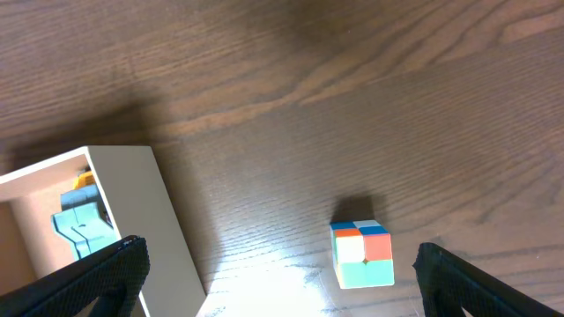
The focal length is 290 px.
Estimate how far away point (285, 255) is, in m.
0.318
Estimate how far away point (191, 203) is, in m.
0.323
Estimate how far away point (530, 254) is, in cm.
30.4
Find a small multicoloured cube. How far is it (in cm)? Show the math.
Location: (361, 241)
Edge pixels: (333, 256), (390, 251)
Apparent size = sqrt((390 - 333)**2 + (256 - 251)**2) = 57 px
Real size ~ 5.2 cm
Distance = focal length * real size / apparent size = 290 * 5.2 / 57 = 26.5 cm
